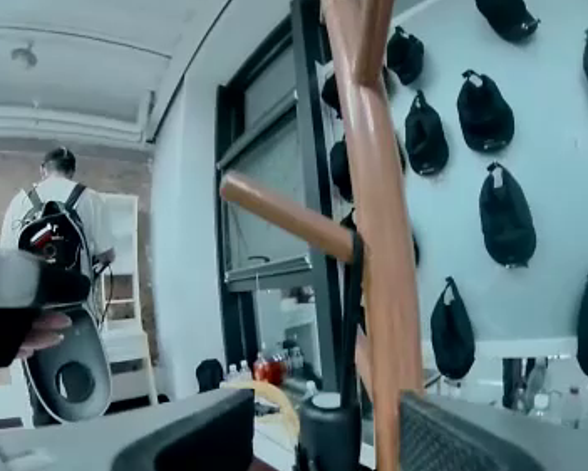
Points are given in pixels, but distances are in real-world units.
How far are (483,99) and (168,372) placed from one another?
8.353 ft

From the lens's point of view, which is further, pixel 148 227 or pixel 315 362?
pixel 148 227

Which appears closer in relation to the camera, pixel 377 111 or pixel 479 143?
pixel 377 111

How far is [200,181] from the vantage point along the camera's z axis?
5.498 feet

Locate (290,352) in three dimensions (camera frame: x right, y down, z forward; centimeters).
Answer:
(-3.0, 73.9, 149.8)

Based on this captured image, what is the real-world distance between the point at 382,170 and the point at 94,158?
2984mm

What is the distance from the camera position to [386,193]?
0.13 m

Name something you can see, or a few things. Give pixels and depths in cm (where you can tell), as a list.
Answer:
- pole (384, 310): 12.1 cm
- peg (287, 218): 14.0 cm
- backpack (52, 240)

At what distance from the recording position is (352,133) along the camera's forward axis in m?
0.15

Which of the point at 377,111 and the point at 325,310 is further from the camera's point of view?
the point at 325,310

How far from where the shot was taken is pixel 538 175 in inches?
19.07

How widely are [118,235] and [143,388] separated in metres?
1.40

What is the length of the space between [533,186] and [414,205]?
0.35 metres

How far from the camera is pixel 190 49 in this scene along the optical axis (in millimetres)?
1626

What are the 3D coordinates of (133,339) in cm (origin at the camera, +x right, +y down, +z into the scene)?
(-132.1, 80.0, 179.0)

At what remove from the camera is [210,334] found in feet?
5.05

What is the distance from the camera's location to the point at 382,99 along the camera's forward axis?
0.15m

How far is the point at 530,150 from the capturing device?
0.50 metres
